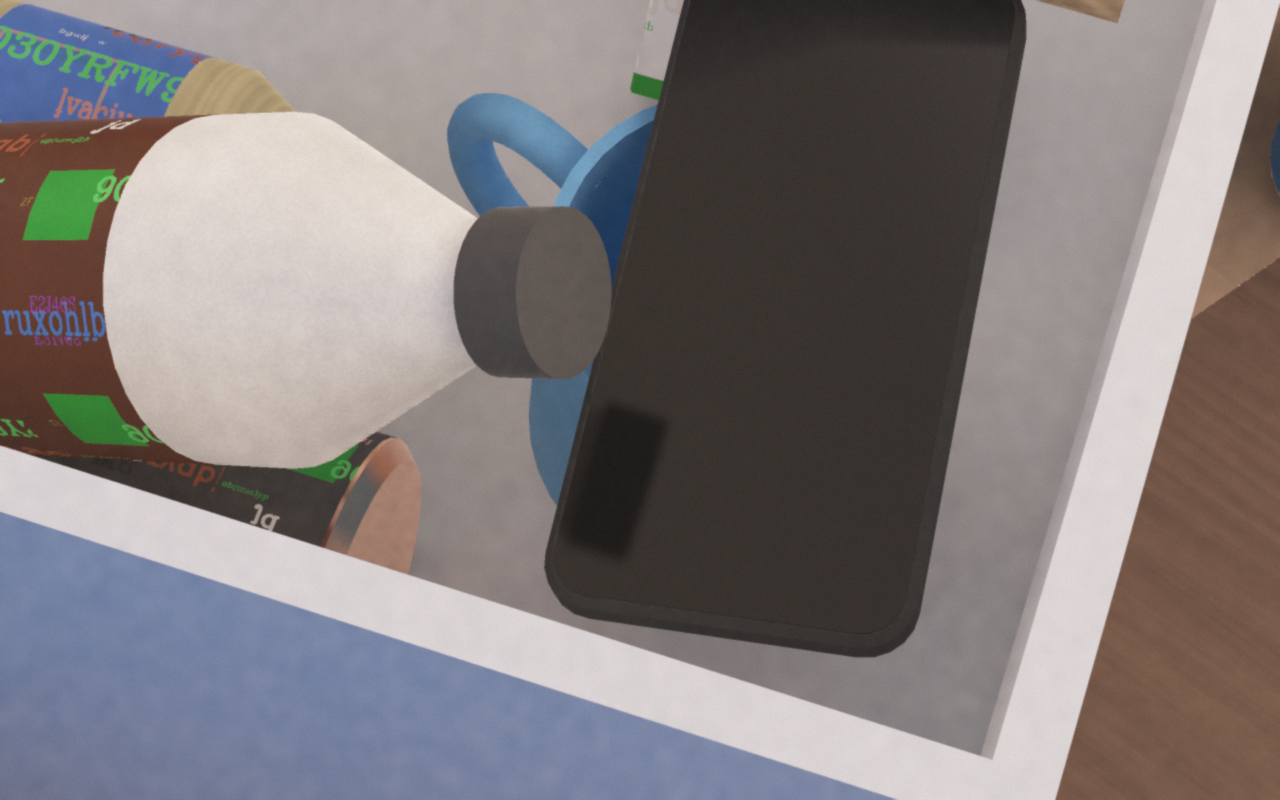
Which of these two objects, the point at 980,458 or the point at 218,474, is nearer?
the point at 218,474

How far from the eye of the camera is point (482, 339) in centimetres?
44.9

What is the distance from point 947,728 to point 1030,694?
0.750ft

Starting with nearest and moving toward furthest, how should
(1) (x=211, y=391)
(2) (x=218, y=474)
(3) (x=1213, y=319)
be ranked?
1. (1) (x=211, y=391)
2. (2) (x=218, y=474)
3. (3) (x=1213, y=319)

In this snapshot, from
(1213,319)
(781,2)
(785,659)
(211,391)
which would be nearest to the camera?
(211,391)

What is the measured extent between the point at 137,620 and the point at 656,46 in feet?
0.927

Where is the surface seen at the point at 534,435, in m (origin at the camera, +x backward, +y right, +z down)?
(-0.576, -0.023, 0.008)

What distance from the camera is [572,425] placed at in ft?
1.748

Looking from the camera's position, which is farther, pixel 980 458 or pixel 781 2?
pixel 980 458

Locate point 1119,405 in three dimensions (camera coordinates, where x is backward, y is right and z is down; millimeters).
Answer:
(-412, 75, 1)

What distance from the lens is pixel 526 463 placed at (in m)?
0.649

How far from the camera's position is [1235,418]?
0.656 meters

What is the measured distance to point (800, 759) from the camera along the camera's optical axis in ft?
1.269

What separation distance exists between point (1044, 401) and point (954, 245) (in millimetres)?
169

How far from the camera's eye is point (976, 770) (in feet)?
1.266

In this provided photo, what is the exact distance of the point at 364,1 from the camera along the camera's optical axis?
2.331 feet

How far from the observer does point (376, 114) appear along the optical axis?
694 mm

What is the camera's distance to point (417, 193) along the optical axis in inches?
18.37

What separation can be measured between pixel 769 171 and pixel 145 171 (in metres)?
0.119

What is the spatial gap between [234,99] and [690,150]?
16.8cm

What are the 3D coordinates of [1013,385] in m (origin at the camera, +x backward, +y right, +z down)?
(-0.657, 0.093, -0.004)

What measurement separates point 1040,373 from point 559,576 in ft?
0.715
